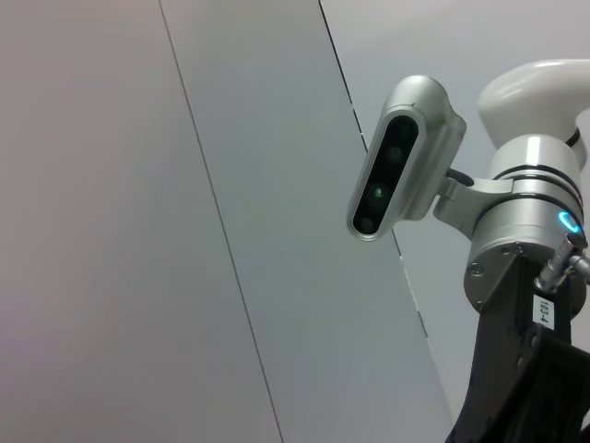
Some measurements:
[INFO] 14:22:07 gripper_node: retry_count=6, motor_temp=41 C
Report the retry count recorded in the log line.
The log line records a retry count of 6.
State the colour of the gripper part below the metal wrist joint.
Black.
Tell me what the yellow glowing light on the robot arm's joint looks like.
The glowing light is blue, not yellow.
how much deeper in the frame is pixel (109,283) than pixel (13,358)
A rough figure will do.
78 mm
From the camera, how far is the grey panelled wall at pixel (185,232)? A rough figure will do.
592 mm
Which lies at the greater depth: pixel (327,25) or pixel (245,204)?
pixel (327,25)
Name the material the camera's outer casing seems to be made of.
Silvery metal, perhaps aluminium.
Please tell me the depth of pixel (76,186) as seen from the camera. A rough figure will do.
512 mm
